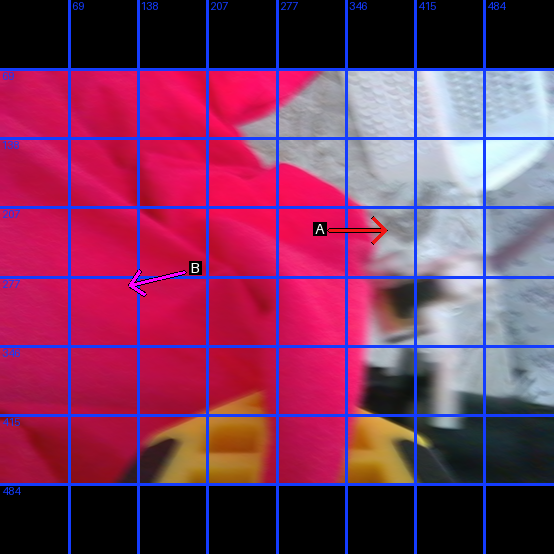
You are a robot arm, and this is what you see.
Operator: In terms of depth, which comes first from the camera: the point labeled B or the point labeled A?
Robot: The point labeled B
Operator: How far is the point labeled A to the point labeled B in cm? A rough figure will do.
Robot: Approximately 28 centimeters
